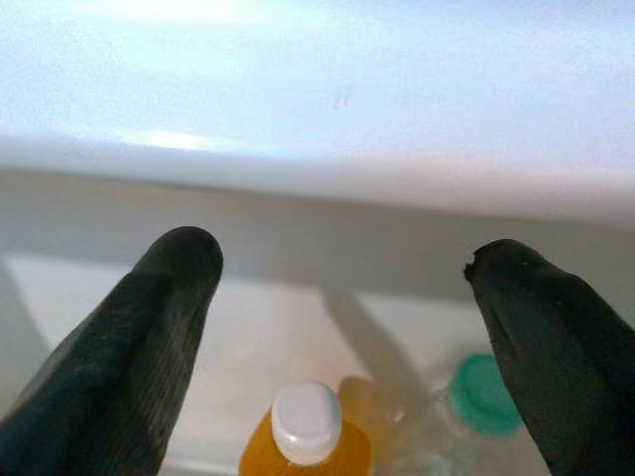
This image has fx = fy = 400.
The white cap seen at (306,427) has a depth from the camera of 15.7 centimetres.
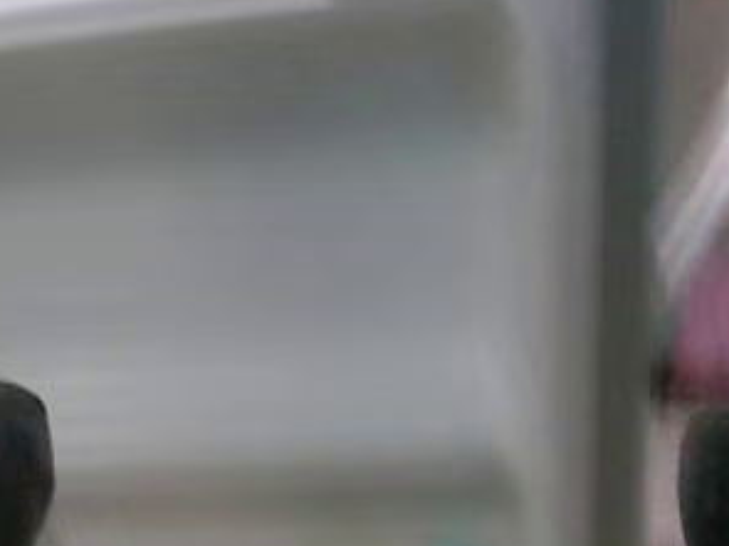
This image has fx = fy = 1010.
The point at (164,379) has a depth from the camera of 51.6 centimetres.
